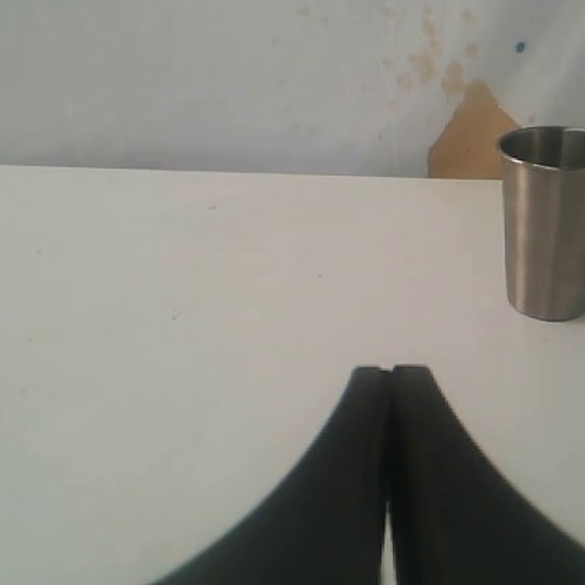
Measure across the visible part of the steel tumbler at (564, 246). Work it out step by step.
True size ≈ 13.8 cm
Endpoints: (564, 127), (564, 320)
Size in pixels = 320 - 127 = 193 px
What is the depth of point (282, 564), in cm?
6.2
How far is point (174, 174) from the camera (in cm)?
72.9
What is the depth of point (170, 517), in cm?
32.9
